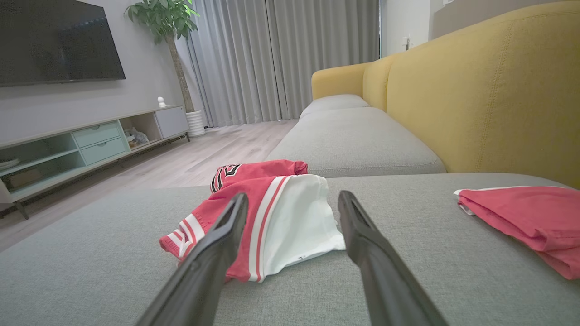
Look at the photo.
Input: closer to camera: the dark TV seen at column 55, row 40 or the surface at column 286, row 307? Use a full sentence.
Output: Between the surface at column 286, row 307 and the dark TV seen at column 55, row 40, the nearer to the camera turns out to be the surface at column 286, row 307.
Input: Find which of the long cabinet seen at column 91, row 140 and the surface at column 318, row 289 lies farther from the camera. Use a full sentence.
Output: Between the long cabinet seen at column 91, row 140 and the surface at column 318, row 289, the greater distance from the camera belongs to the long cabinet seen at column 91, row 140.
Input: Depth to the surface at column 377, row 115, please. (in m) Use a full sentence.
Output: Relative to the camera, the surface at column 377, row 115 sits at a depth of 1.2 m.
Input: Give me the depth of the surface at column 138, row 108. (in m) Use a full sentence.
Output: Looking through the camera, the surface at column 138, row 108 is about 2.7 m away.
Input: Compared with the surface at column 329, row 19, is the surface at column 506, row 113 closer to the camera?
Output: yes
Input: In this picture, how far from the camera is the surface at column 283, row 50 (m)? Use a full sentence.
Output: The z-distance from the camera to the surface at column 283, row 50 is 3.3 m.
